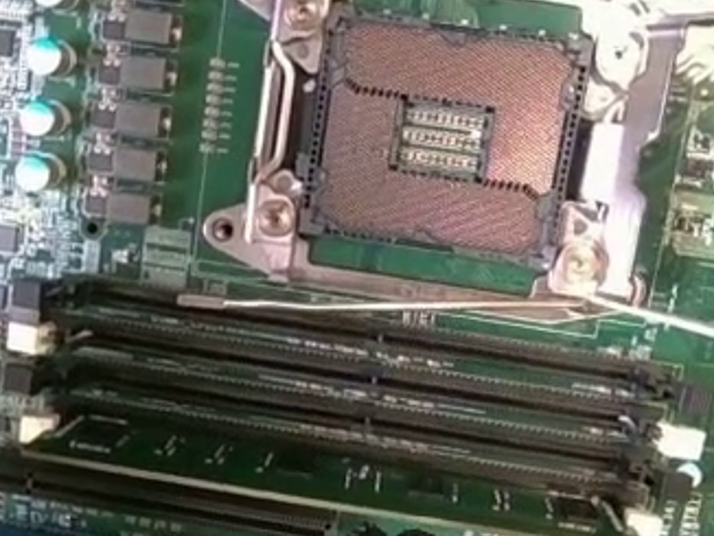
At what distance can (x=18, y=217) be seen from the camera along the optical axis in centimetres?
20.7

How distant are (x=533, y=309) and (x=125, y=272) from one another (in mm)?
97

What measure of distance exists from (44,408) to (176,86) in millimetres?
82

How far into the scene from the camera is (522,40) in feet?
0.637

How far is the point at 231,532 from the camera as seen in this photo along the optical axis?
212mm

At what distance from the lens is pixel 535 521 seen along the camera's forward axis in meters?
0.188

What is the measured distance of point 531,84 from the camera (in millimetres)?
196

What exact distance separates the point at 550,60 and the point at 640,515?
10.4 centimetres

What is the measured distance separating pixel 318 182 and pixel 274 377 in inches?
1.88

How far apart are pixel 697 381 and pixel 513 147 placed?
0.228ft

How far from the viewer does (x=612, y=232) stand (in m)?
0.191

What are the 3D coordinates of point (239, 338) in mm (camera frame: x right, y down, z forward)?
(-28, 17, 206)

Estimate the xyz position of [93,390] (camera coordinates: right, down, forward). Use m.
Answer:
(-0.063, 0.029, 0.203)

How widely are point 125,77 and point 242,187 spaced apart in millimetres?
36

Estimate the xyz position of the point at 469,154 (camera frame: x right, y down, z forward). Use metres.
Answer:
(0.025, -0.026, 0.198)

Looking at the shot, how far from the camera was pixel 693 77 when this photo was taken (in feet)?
0.635

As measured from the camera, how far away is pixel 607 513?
0.195 m

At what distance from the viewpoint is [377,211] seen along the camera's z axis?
200 millimetres
